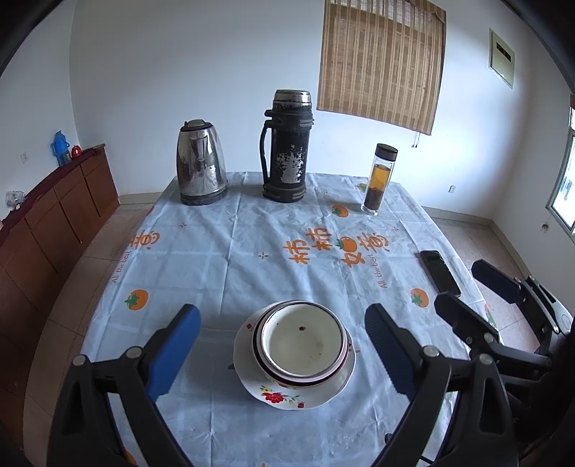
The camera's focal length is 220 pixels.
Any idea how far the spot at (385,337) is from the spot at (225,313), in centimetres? Straight line: 33.5 centimetres.
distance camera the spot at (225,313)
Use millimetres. Close to 376 millimetres.
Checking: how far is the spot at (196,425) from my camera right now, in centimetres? Somewhere near 22.3 centimetres.
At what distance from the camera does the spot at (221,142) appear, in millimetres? 1746 millimetres from the camera.
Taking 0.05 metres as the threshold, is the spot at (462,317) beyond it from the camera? Yep
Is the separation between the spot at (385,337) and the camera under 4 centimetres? Nope
